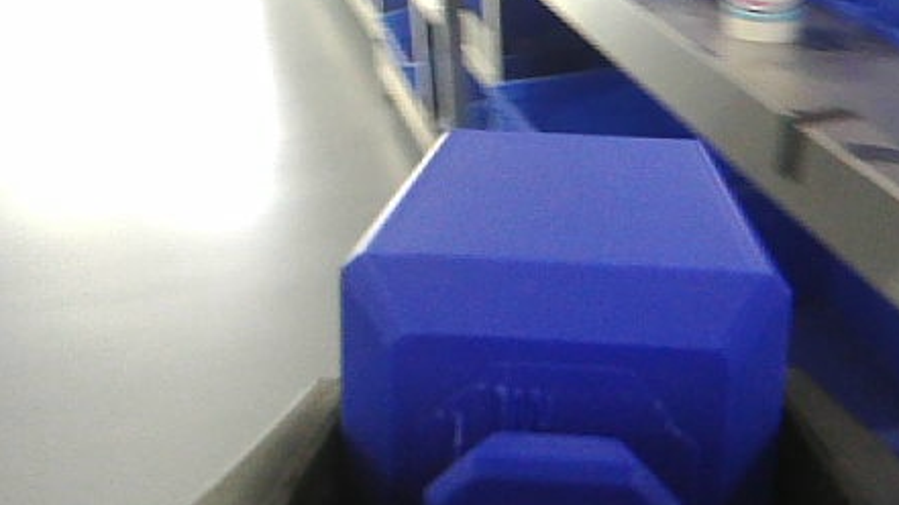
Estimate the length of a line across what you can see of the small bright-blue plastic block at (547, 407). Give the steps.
Physical size: about 4.8 cm
Endpoints: (341, 398), (779, 418)
Size in pixels = sqrt((779 - 341)^2 + (418 - 398)^2) = 438 px
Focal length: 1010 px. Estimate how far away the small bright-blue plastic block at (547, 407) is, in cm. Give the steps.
Depth = focal length * physical size / size in pixels = 1010 * 4.8 / 438 = 11.1 cm
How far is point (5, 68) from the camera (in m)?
3.39
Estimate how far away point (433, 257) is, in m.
0.11
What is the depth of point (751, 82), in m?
0.66
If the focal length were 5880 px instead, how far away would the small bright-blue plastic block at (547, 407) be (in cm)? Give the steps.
Depth = focal length * physical size / size in pixels = 5880 * 4.8 / 438 = 64.4 cm
